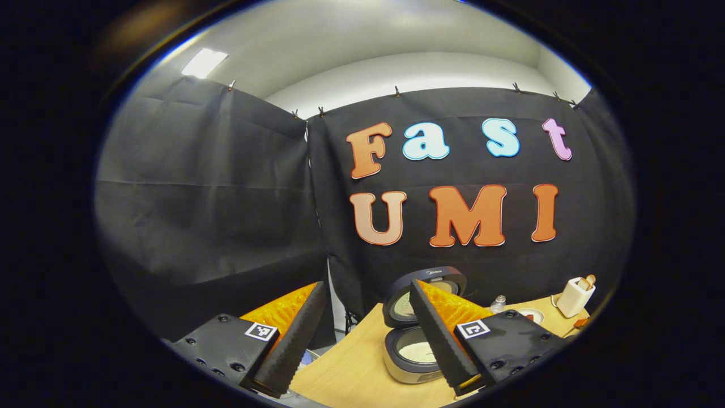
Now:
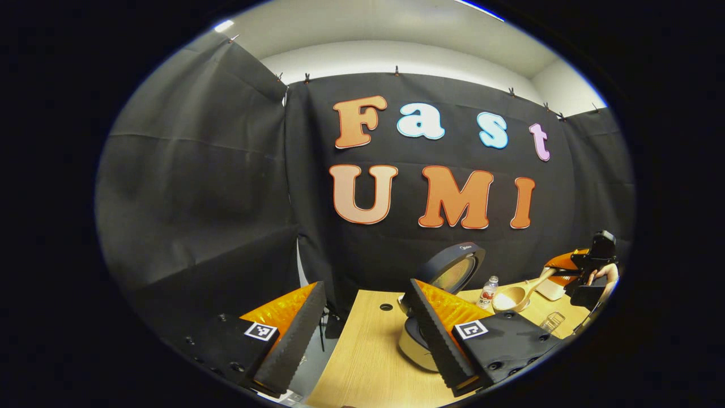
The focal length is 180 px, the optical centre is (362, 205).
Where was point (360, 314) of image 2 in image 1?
[369, 322]
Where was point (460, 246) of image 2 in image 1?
[428, 271]
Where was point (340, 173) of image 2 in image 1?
[358, 201]
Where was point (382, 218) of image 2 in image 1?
[396, 240]
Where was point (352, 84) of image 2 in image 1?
[360, 113]
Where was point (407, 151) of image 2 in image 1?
[415, 174]
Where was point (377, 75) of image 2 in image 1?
[380, 99]
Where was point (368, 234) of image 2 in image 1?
[386, 254]
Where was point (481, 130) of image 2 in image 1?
[488, 140]
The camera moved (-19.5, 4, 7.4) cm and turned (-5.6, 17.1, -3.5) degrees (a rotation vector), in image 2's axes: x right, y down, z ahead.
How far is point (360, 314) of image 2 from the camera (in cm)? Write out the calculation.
Match in image 1: (369, 322)
Lens distortion: too large to triangulate
Estimated depth ≈ 62.9 cm
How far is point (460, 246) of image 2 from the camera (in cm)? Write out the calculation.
Match in image 1: (428, 271)
Lens distortion: too large to triangulate
Estimated depth ≈ 34.4 cm
